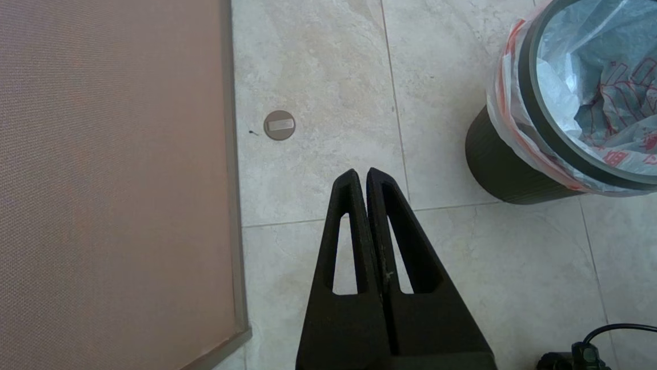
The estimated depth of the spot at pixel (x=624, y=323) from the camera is 23.6 inches.
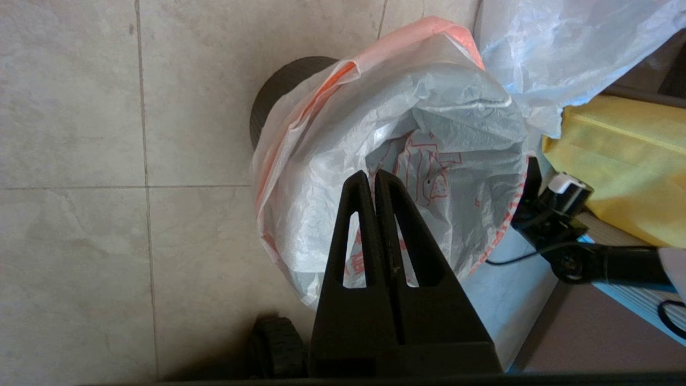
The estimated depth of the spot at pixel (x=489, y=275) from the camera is 37.7 inches.
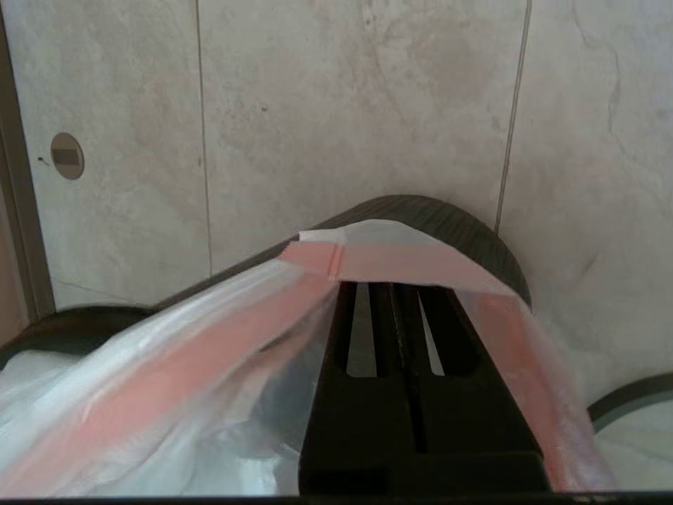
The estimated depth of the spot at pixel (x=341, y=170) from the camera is 15.7 inches.
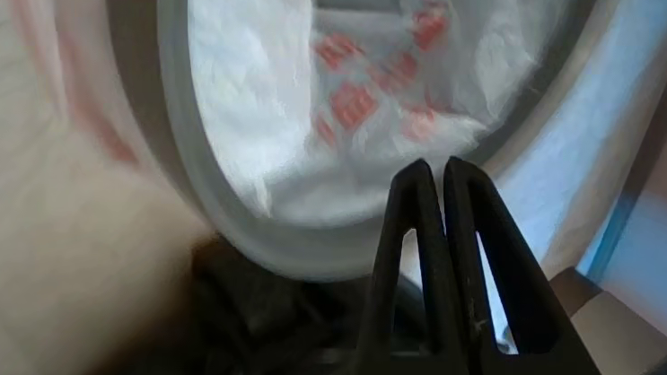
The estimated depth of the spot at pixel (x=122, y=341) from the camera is 24.7 inches.
